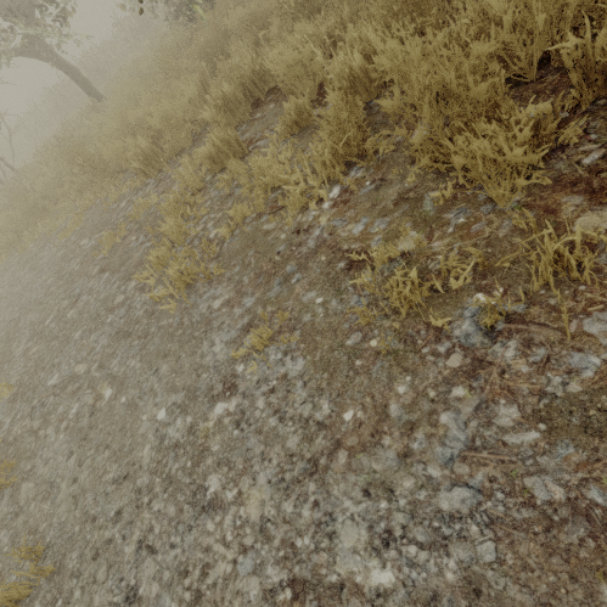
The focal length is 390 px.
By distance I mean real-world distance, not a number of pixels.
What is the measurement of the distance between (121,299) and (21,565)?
7.15ft

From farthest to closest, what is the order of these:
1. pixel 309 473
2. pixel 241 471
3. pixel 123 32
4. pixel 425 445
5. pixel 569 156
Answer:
pixel 123 32 → pixel 569 156 → pixel 241 471 → pixel 309 473 → pixel 425 445

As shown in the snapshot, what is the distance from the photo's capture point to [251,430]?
180 centimetres

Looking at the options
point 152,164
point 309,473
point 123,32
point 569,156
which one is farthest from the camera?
point 123,32

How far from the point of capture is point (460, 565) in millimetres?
1091

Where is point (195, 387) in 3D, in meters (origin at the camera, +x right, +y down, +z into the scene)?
(-0.64, 0.50, 2.22)

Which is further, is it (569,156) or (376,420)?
(569,156)

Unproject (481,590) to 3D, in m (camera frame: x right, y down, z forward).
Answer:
(0.48, 0.79, 1.03)

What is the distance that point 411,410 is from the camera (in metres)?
1.46

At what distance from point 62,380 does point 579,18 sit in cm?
433

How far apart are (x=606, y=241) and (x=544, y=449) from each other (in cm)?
80

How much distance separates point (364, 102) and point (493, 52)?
1081 mm

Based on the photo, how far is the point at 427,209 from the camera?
2104mm

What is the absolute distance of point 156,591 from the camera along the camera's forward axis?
4.99 ft

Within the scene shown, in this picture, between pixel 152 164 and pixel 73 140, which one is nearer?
pixel 152 164

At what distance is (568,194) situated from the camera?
5.61ft

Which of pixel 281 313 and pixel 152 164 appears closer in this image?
pixel 281 313

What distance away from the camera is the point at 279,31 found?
17.5ft

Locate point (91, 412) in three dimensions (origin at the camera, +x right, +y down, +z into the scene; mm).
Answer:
(-1524, 791, 2657)

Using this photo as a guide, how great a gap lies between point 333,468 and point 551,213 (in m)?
1.36

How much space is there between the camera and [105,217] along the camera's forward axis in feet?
18.9

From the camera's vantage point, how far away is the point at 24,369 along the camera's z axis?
12.8 feet

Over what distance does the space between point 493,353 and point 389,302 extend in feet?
1.62
